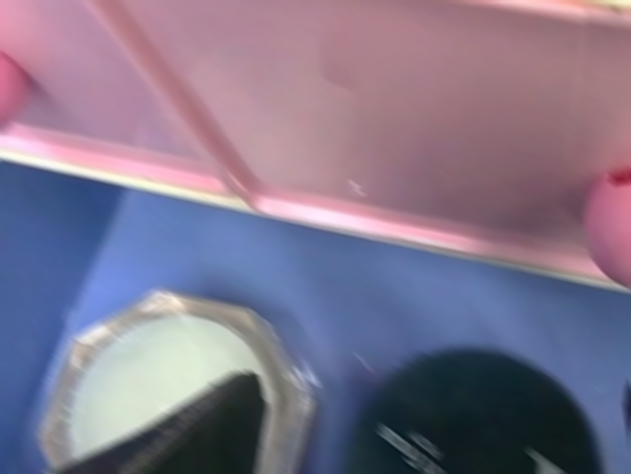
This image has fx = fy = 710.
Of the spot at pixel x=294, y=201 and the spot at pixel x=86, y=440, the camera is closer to the spot at pixel x=294, y=201.
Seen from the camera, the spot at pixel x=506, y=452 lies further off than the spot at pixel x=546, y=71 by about 91 millimetres.
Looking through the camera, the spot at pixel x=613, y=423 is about 190 millimetres away.
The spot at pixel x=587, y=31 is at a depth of 72 millimetres.
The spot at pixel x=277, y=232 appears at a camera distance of 232 millimetres.
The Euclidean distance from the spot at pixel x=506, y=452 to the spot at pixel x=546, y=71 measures 119 millimetres.
